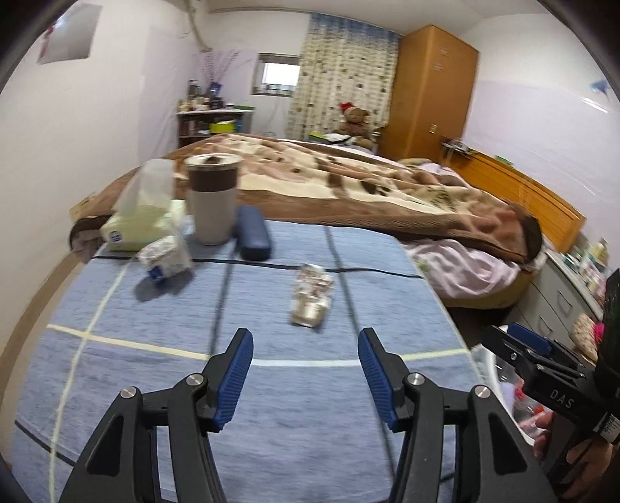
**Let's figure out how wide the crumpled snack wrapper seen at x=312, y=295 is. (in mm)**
Roughly 43 millimetres.

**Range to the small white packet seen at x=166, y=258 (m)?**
Roughly 0.251 metres.

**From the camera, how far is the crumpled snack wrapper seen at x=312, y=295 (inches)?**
Roughly 10.3 inches.

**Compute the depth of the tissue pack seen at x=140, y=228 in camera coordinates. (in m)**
Roughly 0.287 metres.

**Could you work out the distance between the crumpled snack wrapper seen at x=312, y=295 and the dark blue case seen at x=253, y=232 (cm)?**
Roughly 15.7 centimetres.

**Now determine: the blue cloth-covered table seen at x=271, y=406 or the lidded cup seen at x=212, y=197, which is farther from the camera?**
The lidded cup.

